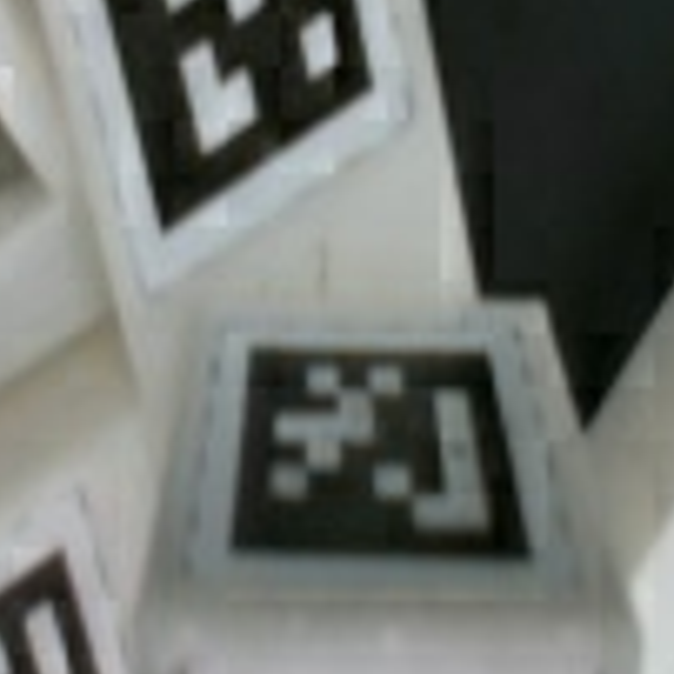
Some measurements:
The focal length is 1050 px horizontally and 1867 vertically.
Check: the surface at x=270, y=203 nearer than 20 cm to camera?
Yes
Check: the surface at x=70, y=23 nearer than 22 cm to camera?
Yes
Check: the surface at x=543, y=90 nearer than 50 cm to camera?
Yes
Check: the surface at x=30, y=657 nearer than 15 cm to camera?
Yes
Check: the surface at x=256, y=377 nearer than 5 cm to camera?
No
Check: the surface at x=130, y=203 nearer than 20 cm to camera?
Yes
